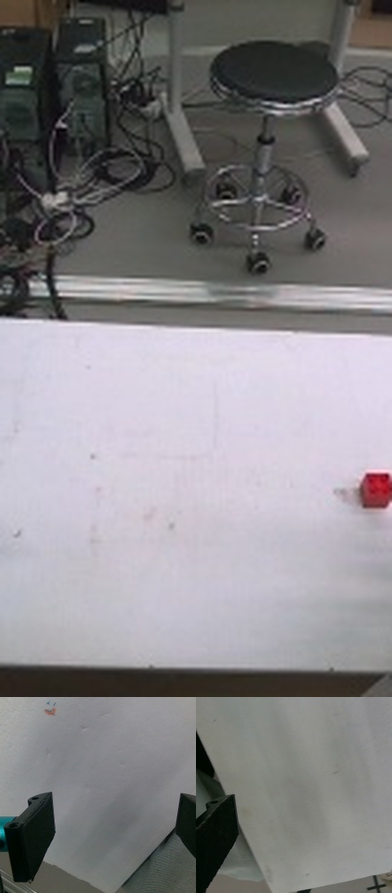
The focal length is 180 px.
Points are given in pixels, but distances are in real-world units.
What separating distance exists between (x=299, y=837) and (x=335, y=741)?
8.8 centimetres

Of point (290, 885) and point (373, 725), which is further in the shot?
point (290, 885)

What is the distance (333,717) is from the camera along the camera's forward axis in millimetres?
134

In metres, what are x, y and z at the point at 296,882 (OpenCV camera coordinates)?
(0.003, 0.086, 0.174)

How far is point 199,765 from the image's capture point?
10.68 inches

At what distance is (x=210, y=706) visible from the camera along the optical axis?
143 millimetres

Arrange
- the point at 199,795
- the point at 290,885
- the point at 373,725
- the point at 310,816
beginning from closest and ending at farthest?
the point at 373,725
the point at 310,816
the point at 290,885
the point at 199,795

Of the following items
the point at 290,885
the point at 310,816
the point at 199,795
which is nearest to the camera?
the point at 310,816

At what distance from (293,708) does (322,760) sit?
4.6 cm

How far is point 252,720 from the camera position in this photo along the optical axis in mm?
142

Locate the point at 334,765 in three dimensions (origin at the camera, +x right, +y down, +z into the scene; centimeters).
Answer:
(3.3, -2.4, 14.2)

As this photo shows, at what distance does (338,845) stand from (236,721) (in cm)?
13.6

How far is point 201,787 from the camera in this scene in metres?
0.23

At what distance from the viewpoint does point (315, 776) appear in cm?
14.6

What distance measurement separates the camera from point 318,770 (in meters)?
0.14

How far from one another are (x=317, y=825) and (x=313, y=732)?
0.256ft

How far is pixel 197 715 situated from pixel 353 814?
15.4cm

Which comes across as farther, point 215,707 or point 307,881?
point 307,881

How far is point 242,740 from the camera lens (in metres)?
0.15

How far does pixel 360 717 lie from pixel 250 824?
129 mm

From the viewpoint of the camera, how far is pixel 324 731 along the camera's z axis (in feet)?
0.45

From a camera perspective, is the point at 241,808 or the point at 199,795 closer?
the point at 241,808

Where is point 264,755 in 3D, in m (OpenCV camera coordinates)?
(-0.024, -0.033, 0.147)
